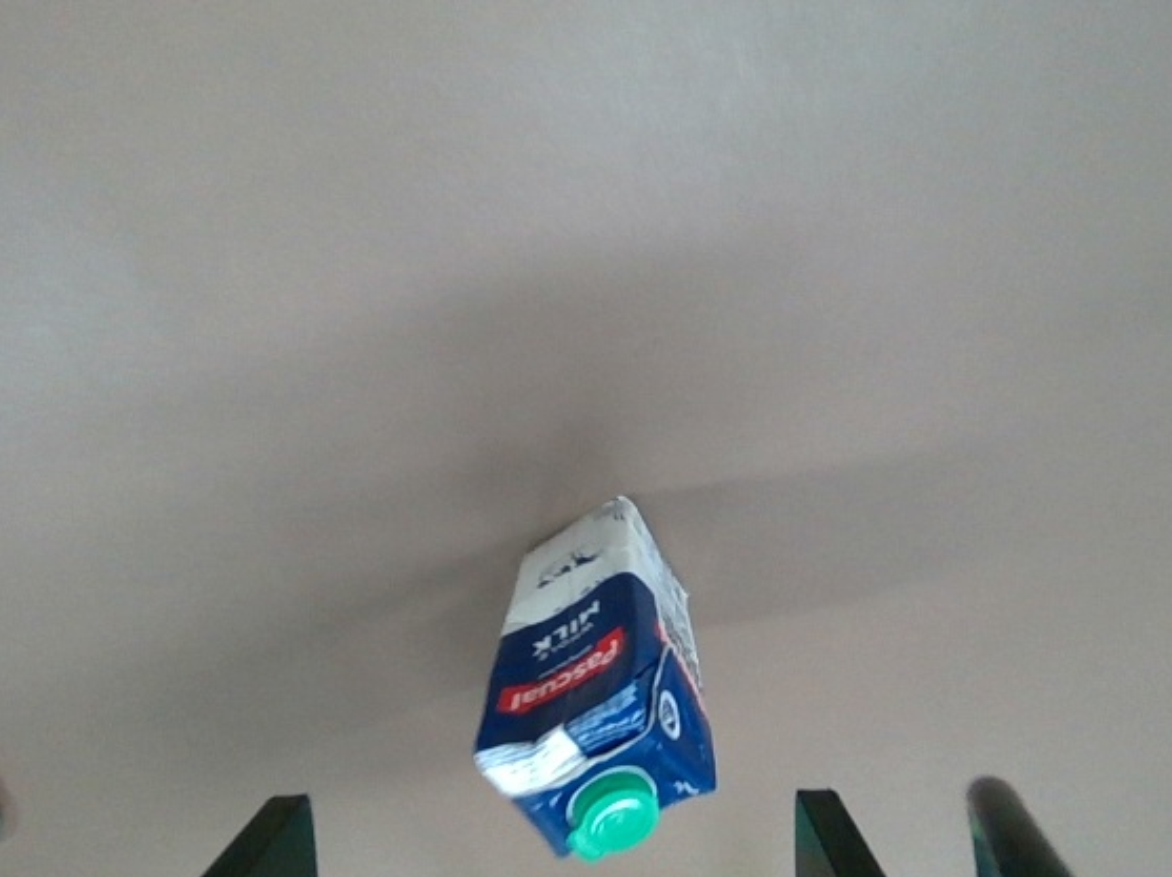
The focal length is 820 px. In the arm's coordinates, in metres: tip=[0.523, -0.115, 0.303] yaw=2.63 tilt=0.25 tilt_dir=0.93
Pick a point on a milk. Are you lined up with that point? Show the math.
Milk: pixel (607, 684)
Going straight down, the gripper lands at: (600, 416)
Error right in the picture ≈ 0.007 m
Error up in the picture ≈ -0.052 m
Picture right, in the arm's axes = (cos(yaw), sin(yaw)) = (cos(2.63), sin(2.63)) = (-0.872, 0.490)
Picture up, in the arm's axes = (-sin(yaw), cos(yaw)) = (-0.490, -0.872)
Move = error right × picture right + error up × picture up = 0.007 × (-0.872, 0.490) + (-0.052) × (-0.490, -0.872) = (0.019, 0.049) m
Target = tip + move = (0.523, -0.115) + (0.019, 0.049) = (0.542, -0.066) m
Distance to move = √(0.019² + 0.049²) = 0.053 m
Lined up (within 0.02 m)? 0.053 ≥ 0.02, so no
